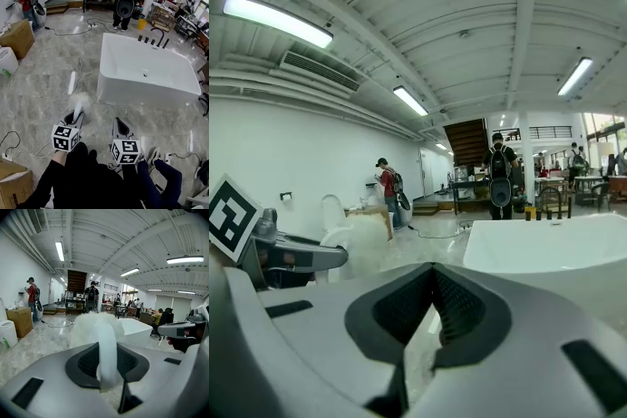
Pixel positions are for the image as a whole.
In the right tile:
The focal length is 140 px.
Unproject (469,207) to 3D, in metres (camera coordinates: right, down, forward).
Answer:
(1.407, -0.014, 3.571)

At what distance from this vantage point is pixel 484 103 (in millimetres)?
2622

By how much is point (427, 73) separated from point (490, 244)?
2.721 metres

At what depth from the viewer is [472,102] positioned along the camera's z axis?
102.32 inches

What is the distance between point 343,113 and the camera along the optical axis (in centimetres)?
219.8

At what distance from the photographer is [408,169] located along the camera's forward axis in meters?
4.355

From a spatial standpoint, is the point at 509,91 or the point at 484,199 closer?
the point at 509,91

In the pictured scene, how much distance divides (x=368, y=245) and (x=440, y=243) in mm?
1941

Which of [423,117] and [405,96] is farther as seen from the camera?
[423,117]

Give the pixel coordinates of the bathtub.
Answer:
[566,250]

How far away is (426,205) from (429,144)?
2554mm

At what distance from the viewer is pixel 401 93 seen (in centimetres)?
179.8

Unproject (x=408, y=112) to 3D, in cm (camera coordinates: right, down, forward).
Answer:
(-30.4, -247.3, 303.5)

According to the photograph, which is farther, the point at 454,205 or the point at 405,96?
the point at 454,205

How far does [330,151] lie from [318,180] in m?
0.580

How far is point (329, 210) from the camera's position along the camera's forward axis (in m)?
1.935

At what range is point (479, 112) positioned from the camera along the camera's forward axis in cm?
285.7

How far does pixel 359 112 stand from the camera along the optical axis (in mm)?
2242
